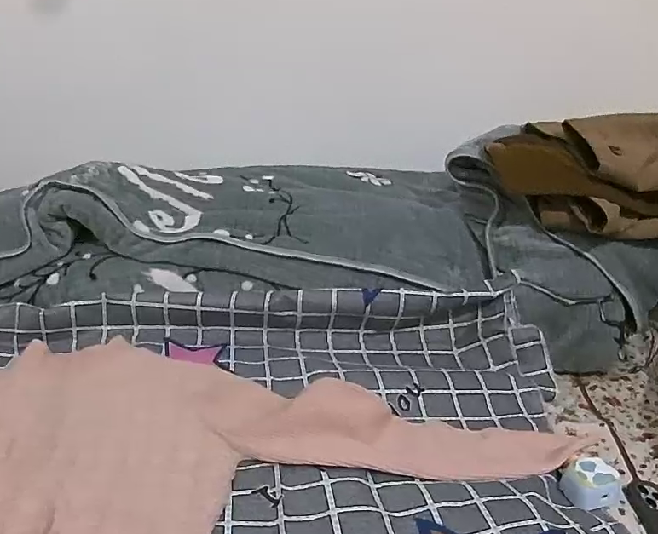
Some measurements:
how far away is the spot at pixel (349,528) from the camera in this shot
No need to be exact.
The depth is 36 cm.
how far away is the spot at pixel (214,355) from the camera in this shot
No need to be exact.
The depth is 63 cm.
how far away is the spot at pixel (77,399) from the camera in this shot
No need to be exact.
The depth is 50 cm.
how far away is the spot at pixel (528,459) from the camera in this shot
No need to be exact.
The depth is 47 cm.
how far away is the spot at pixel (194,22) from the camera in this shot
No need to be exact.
The depth is 95 cm.
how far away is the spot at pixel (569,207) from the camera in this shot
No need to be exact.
The depth is 68 cm.
